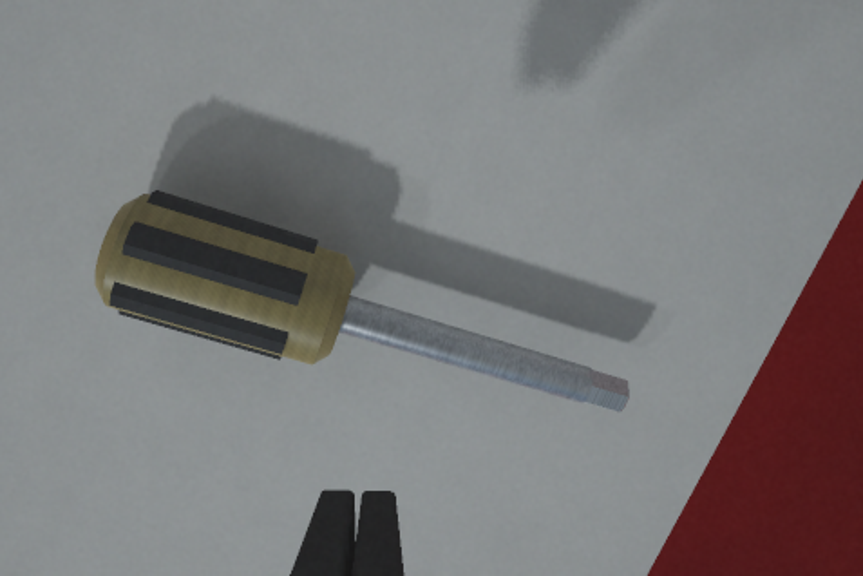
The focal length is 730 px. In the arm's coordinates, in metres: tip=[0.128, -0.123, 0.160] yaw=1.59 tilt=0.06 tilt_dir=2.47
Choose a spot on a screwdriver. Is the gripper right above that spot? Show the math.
Screwdriver: at (293, 297)
Spot straight below the gripper: (375, 319)
Offset right in the picture ≈ -0.016 m
Offset up in the picture ≈ 0.018 m
Picture right, in the arm's axes = (cos(yaw), sin(yaw)) = (cos(1.59), sin(1.59)) = (-0.019, 1.000)
Picture up, in the arm's axes = (-sin(yaw), cos(yaw)) = (-1.000, -0.019)
Move = offset right × picture right + offset up × picture up = -0.016 × (-0.019, 1.000) + 0.018 × (-1.000, -0.019) = (-0.018, -0.016) m
Target = tip + move = (0.128, -0.123) + (-0.018, -0.016) = (0.110, -0.139) m
Length of the move = √((-0.018)² + (-0.016)²) = 0.024 m
Lined up (within 0.02 m)? 0.024 ≥ 0.02, so no
